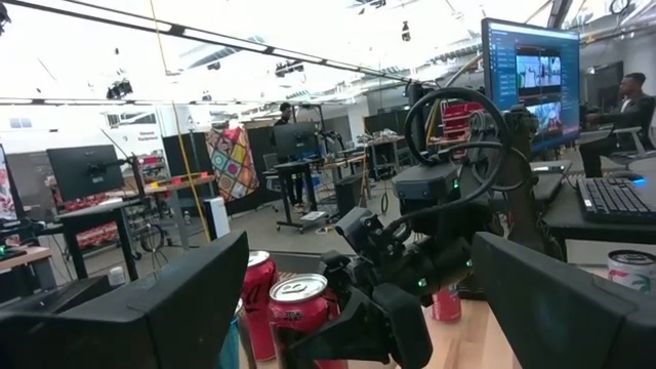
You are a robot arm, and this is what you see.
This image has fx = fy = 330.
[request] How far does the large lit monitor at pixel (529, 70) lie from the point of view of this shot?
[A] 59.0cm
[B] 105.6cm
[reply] [B] 105.6cm
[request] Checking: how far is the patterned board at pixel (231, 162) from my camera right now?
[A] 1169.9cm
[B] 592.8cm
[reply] [B] 592.8cm
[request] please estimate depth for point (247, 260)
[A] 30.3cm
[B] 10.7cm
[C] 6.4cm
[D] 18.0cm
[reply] [B] 10.7cm
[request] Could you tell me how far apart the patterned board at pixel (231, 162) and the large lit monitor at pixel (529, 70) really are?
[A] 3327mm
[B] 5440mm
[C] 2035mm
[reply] [B] 5440mm
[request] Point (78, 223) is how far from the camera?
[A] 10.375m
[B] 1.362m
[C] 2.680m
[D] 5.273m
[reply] [C] 2.680m
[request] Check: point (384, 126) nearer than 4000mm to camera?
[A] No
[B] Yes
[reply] [A] No
